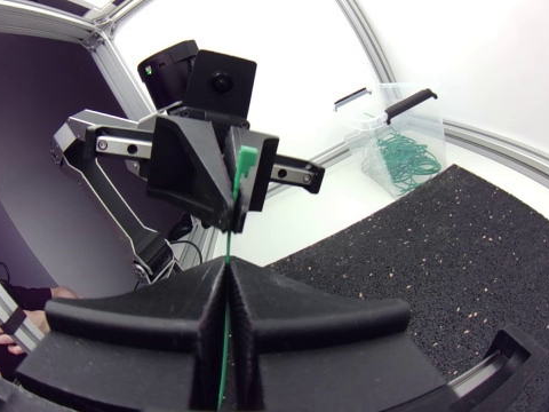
Prompt: Report the point-to-point distance between the surface at (420, 266) and the surface at (359, 97).
A. 476 millimeters
B. 803 millimeters
C. 282 millimeters
D. 1356 millimeters
Response: A. 476 millimeters

Prompt: Report the point-to-point distance between the surface at (41, 36) and the surface at (387, 87).
A. 3956 millimeters
B. 912 millimeters
C. 8239 millimeters
D. 1899 millimeters
Response: B. 912 millimeters

Prompt: Report the point-to-point distance between the surface at (411, 141) and the surface at (82, 197).
A. 2850 millimeters
B. 1949 millimeters
Response: B. 1949 millimeters

Prompt: Who is nearer to the camera, the surface at (359, 97) or the surface at (82, 197)?
A. the surface at (82, 197)
B. the surface at (359, 97)
Response: B. the surface at (359, 97)

Prompt: Does the surface at (420, 266) lie beyond 750 millimeters of the camera?
A. Yes
B. No
Response: B. No

Prompt: From the camera's point of view, is the surface at (41, 36) or the surface at (37, 264) farther away?
A. the surface at (41, 36)
B. the surface at (37, 264)
Response: B. the surface at (37, 264)

Prompt: Checking: how far is the surface at (411, 141) from my camera right now?
A. 746 millimeters
B. 434 millimeters
Response: B. 434 millimeters

